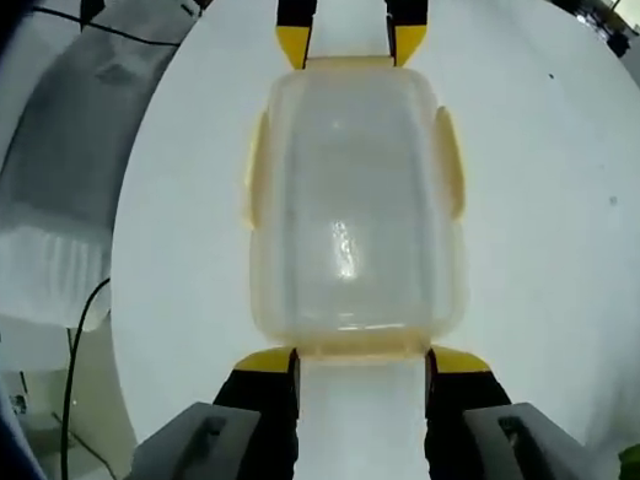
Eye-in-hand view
Guess how far the table seen at (546, 219) is from the lens. Reply in plain English.
=> Approximately 17.4 cm.
Tell me the distance from the camera to the container seen at (354, 205). Reply in plain English.
=> The depth is 17.8 cm.
How far is the spot at pixel (354, 409) from me, looking through this camera? Reply in plain English.
=> Roughly 16.5 cm.
Let me know the depth of the spot at pixel (460, 89). Reply in plain English.
=> About 21.5 cm.
